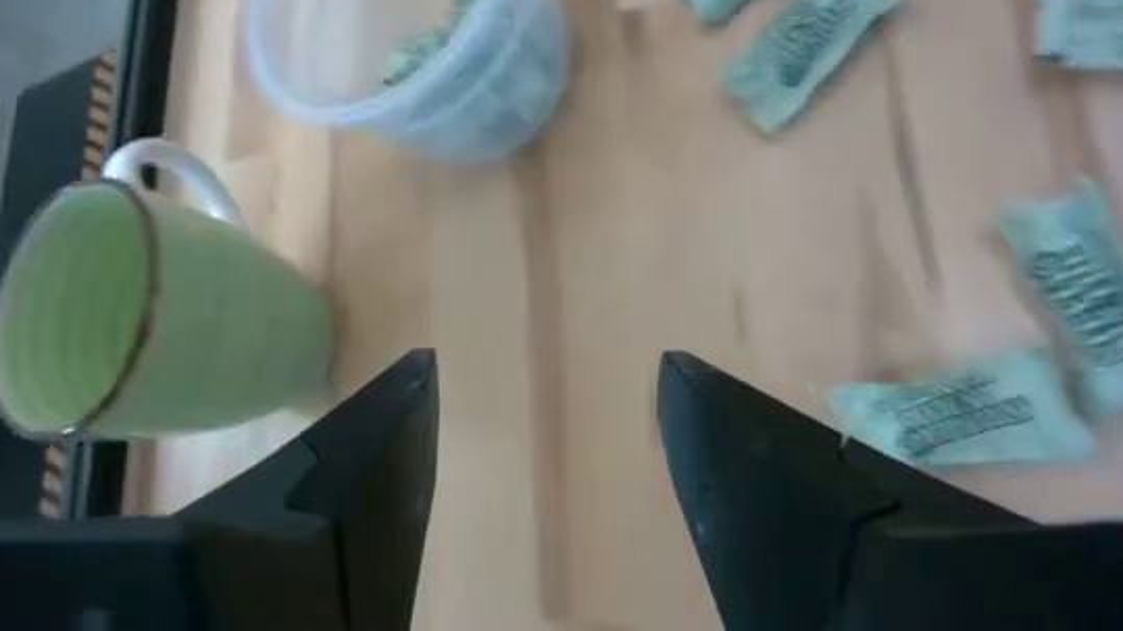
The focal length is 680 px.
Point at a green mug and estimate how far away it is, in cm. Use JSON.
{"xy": [161, 332], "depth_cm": 20.4}
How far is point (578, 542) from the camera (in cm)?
22.9
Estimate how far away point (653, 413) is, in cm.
22.6
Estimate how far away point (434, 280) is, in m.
0.28
